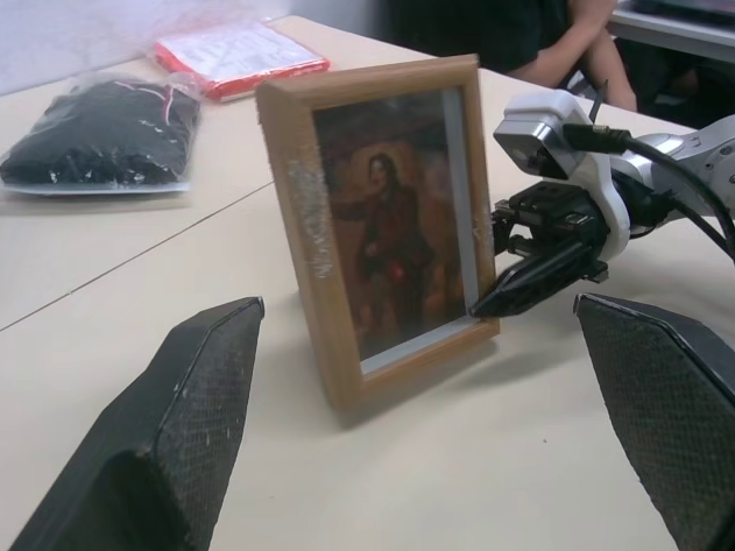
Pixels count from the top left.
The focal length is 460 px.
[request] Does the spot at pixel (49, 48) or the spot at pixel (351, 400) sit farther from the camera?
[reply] spot at pixel (49, 48)
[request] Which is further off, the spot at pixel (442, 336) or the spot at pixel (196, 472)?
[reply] spot at pixel (442, 336)
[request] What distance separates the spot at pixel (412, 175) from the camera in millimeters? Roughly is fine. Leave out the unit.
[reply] 236
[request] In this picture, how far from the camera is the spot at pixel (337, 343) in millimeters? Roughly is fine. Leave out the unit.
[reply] 231
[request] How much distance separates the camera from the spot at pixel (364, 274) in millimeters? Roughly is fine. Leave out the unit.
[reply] 238
